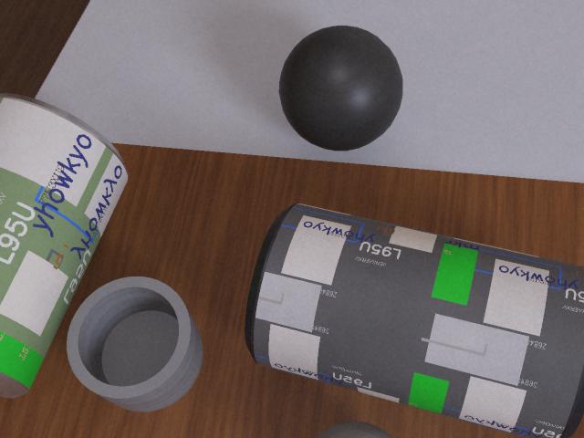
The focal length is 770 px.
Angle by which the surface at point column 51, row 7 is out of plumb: 0 deg
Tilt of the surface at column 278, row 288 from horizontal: 21 deg
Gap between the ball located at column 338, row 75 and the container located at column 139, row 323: 91 mm
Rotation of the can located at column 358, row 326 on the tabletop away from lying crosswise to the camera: 17 deg
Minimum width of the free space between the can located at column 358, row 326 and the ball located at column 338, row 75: 39 mm
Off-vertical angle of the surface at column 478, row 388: 38 deg
